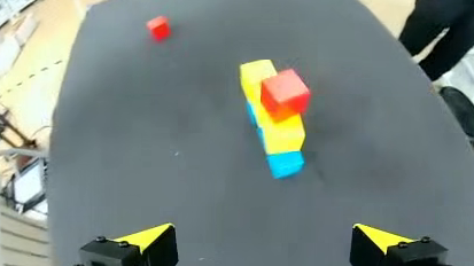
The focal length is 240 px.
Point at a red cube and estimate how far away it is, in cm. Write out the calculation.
Position in the image: (284, 93)
Edges: (275, 76), (294, 114)
Span in the image = √((294 − 275)² + (114 − 76)²) = 42 px
Actual span ≈ 3.5 cm
Depth = focal length × actual span / span in the image = 240 × 3.5 / 42 = 20.0 cm
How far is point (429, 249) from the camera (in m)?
0.068
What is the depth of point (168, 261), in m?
0.092
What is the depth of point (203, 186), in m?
0.267
